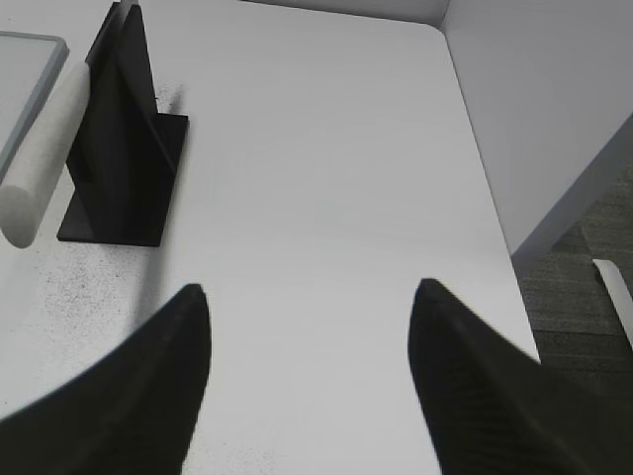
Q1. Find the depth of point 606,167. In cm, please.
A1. ~34.8 centimetres.

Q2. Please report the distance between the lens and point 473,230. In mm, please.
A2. ~451 millimetres.

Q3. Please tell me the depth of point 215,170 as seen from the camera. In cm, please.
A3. ~45.3 centimetres.

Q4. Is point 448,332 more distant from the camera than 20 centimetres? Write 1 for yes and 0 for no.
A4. 0

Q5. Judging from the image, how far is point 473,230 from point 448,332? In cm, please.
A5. ~37.7 centimetres.

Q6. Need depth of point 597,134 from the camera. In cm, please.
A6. ~33.9 centimetres.

